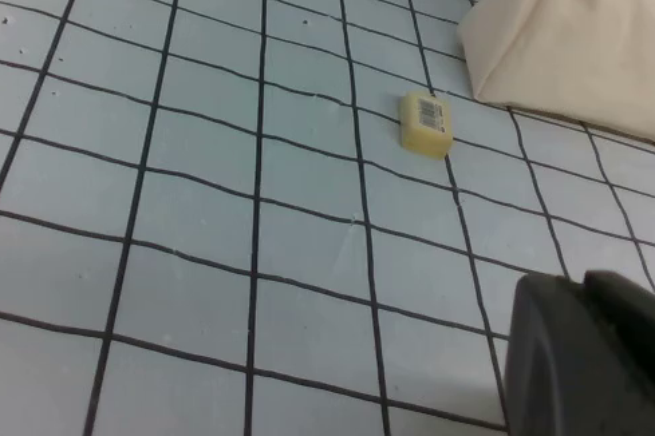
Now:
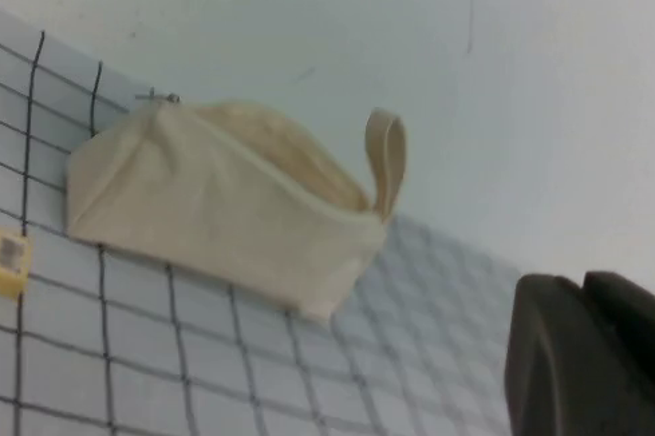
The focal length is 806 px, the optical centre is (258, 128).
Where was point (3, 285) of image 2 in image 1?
[430, 145]
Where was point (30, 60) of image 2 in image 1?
out of view
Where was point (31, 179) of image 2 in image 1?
[427, 50]
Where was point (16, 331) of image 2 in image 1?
[452, 188]
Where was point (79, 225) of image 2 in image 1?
[487, 87]
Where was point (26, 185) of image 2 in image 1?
[423, 55]
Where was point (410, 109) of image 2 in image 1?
out of view
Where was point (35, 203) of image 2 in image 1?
[437, 72]
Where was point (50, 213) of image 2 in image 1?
[453, 80]
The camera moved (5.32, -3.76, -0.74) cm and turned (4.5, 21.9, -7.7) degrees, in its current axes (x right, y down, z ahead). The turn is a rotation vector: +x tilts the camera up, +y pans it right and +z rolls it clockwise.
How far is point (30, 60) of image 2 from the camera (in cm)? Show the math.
Match in image 1: out of view, so can't triangulate
Depth ~ 57.6 cm
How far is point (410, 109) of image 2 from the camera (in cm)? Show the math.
Match in image 1: out of view, so can't triangulate
Depth ~ 73.9 cm
